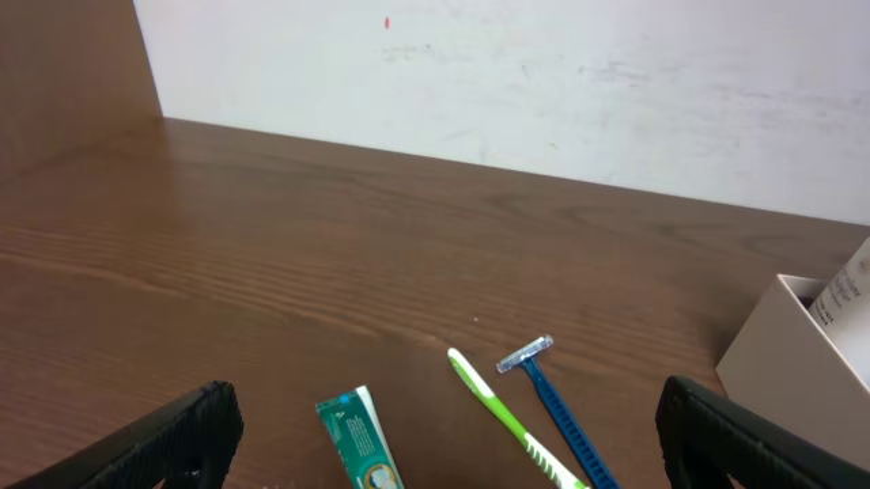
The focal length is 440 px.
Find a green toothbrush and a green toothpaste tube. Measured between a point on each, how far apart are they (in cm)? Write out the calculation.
Green toothbrush: at (551, 466), depth ≈ 24.6 cm
Green toothpaste tube: at (348, 414), depth ≈ 26.4 cm
Offset across the image ≈ 11.9 cm
Depth offset = 26.4 − 24.6 = 1.8 cm
Straight-line distance = √(offset across the image² + depth offset²) = √(11.9² + 1.8²) = 12.0 cm
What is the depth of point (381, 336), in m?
0.333
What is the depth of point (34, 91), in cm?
49.5
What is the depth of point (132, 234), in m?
0.417
